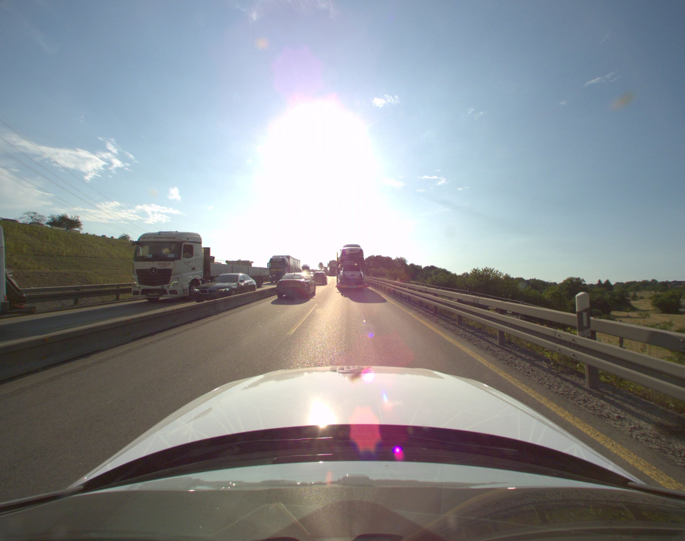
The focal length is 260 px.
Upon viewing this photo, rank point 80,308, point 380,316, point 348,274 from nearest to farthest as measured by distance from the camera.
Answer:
1. point 380,316
2. point 80,308
3. point 348,274

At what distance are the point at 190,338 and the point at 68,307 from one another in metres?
9.68

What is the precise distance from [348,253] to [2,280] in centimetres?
1571

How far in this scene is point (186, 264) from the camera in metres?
13.4

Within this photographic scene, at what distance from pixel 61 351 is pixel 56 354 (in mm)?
135

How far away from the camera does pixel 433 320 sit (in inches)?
309

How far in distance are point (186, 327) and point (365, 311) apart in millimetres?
5796

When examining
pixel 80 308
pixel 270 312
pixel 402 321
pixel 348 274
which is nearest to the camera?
pixel 402 321

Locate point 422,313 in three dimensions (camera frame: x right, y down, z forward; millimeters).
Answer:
(2672, 1564, 9066)

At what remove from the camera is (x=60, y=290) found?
1067 centimetres

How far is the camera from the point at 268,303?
40.9ft

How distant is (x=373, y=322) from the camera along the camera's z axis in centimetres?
756

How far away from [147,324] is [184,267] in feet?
26.0

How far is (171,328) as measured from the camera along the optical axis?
272 inches

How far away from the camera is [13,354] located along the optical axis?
12.4 ft

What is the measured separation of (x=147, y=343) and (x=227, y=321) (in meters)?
2.47

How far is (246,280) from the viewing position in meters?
14.2

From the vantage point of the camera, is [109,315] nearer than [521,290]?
Yes

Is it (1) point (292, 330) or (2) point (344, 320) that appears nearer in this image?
(1) point (292, 330)

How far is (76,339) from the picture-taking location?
4.62m

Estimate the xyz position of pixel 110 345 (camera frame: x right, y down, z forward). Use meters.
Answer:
(-4.81, 1.52, 5.19)

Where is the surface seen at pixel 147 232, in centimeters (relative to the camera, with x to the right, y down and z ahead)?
(-1028, -185, 1321)

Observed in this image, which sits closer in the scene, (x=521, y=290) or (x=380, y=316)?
(x=380, y=316)
